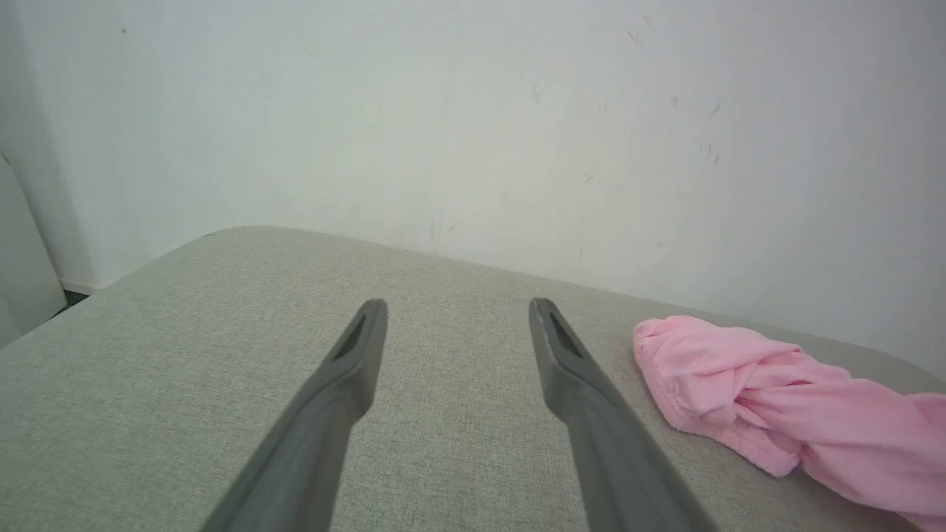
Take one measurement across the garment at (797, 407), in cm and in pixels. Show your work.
Physical size ≈ 8.5 cm
Edge pixels: (775, 475), (814, 359)
Size in the image = √((814 - 775)² + (475 - 359)²) = 122 px
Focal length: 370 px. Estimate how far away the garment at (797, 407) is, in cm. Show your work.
Depth = focal length · physical size / size in the image = 370 · 8.5 / 122 = 25.8 cm
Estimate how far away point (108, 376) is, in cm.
24.1
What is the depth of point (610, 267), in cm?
65.1
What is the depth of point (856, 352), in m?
0.481
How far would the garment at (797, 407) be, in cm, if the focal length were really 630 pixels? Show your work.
Depth = focal length · physical size / size in the image = 630 · 8.5 / 122 = 43.9 cm
